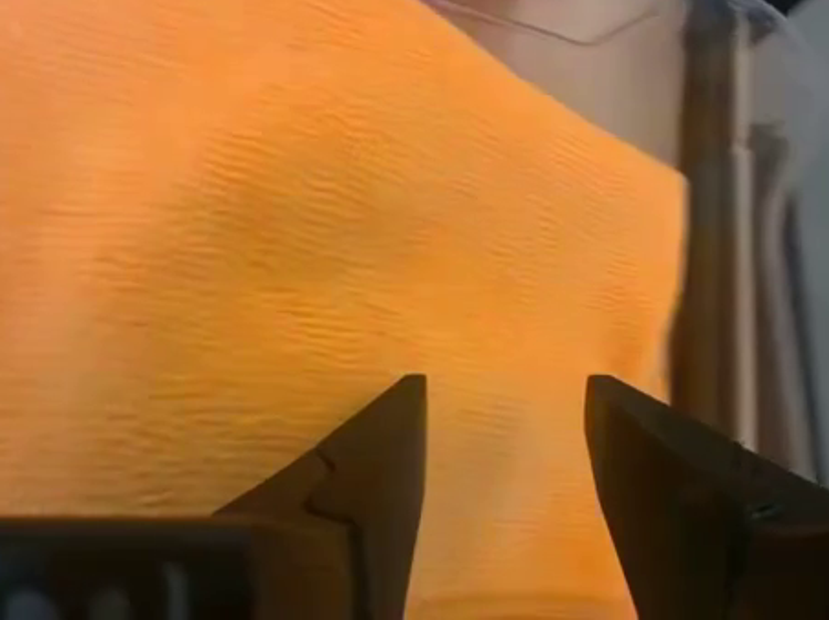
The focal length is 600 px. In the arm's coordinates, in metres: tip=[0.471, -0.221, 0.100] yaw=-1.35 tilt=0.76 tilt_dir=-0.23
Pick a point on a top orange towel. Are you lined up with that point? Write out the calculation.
Top orange towel: at (229, 236)
Going straight down, the gripper lands at: (462, 408)
Error right in the image ≈ -0.051 m
Error up in the image ≈ 0.028 m
Image right, in the arm's axes = (cos(yaw), sin(yaw)) = (cos(-1.35), sin(-1.35)) = (0.219, -0.976)
Image up, in the arm's axes = (-sin(yaw), cos(yaw)) = (0.976, 0.219)
Move = error right × image right + error up × image up = -0.051 × (0.219, -0.976) + 0.028 × (0.976, 0.219) = (0.016, 0.056) m
Goal = tip + move = (0.471, -0.221) + (0.016, 0.056) = (0.487, -0.165) m
Length of the move = √(0.016² + 0.056²) = 0.058 m
Lined up (within 0.02 m)? 0.058 ≥ 0.02, so no
